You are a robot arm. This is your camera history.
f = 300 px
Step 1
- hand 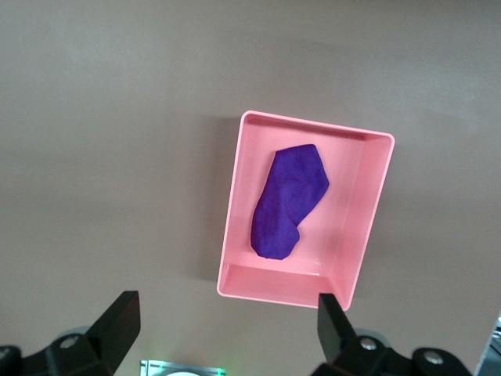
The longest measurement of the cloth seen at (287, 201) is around 22.8 centimetres.
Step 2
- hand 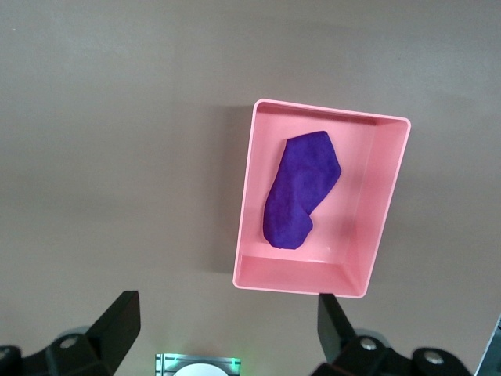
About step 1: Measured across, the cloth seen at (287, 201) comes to 9.9 centimetres.
